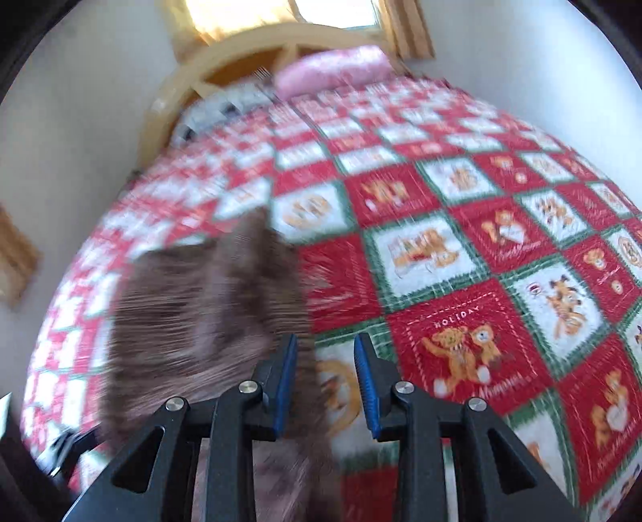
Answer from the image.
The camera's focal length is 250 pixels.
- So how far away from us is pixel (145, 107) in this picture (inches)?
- I'd estimate 39.5 in.
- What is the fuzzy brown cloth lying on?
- The fuzzy brown cloth is lying on the red and white patterned bedspread with teddy bears.
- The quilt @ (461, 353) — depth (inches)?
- Looks like 4.9 in.
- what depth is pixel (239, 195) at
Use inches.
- It's 13.0 in away.
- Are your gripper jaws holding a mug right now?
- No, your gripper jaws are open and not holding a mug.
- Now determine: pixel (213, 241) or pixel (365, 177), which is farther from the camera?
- Pixel (365, 177), it's more distant.
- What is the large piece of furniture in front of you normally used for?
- It is a bed, normally used for sleeping or resting.
